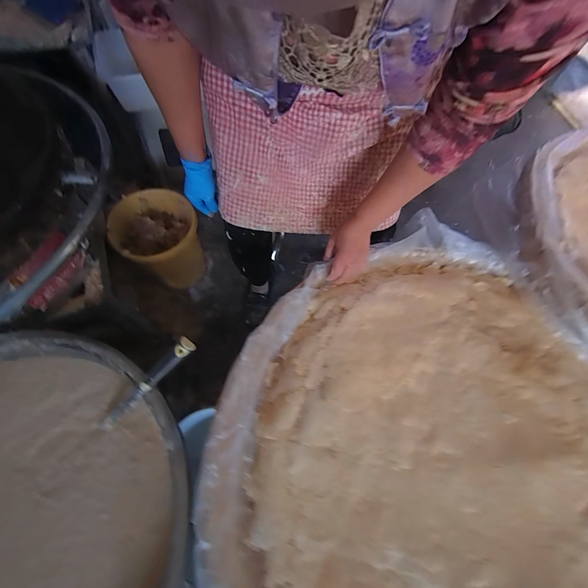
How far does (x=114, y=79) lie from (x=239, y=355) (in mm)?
929

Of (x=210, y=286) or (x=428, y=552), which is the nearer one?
(x=428, y=552)

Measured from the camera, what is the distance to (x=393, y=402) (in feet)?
1.585

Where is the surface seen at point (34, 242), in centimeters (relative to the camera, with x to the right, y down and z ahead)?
(-42.9, -8.6, 45.5)

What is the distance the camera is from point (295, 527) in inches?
15.64

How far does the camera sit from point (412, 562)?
389 mm

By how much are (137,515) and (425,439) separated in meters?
0.486

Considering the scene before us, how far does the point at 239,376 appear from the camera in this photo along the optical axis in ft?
1.455

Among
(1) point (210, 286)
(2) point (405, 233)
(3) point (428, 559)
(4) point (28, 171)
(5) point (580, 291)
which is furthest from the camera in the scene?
(1) point (210, 286)

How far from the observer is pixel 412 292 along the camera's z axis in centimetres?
56.4

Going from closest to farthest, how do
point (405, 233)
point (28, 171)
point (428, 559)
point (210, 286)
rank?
point (428, 559), point (28, 171), point (405, 233), point (210, 286)

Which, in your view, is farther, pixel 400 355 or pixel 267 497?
pixel 400 355

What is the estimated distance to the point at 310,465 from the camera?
16.90 inches

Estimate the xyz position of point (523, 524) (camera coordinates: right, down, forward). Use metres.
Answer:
(0.340, 0.342, 0.409)

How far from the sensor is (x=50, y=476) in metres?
0.466

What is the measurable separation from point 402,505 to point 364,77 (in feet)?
1.813

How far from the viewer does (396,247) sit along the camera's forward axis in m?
0.565

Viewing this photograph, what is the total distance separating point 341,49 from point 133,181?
1139 millimetres

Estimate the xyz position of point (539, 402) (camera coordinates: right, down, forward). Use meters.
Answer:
(0.431, 0.191, 0.484)

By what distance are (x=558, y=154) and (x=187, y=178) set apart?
32.08 inches

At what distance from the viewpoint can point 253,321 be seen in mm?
926

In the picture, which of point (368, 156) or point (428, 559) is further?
point (368, 156)

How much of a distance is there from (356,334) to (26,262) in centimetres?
59.0
